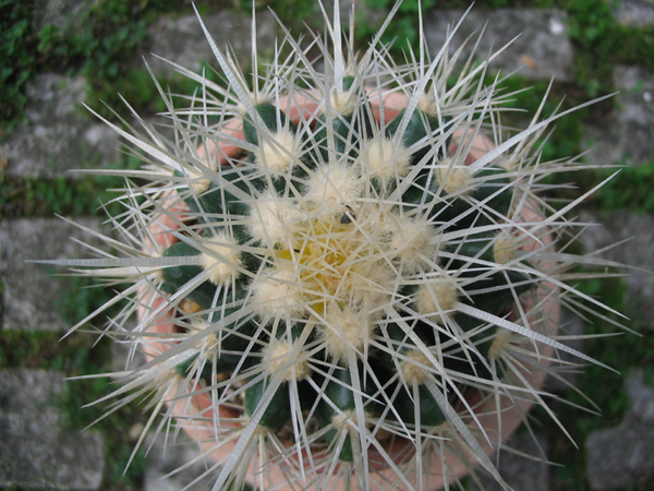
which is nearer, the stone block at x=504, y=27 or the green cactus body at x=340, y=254 the green cactus body
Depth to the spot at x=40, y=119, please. ~0.381 meters
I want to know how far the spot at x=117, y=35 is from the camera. ~0.379 meters
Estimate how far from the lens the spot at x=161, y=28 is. ~0.378 meters
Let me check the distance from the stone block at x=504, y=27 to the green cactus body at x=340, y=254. ~0.233 meters
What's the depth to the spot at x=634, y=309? ~0.366 meters
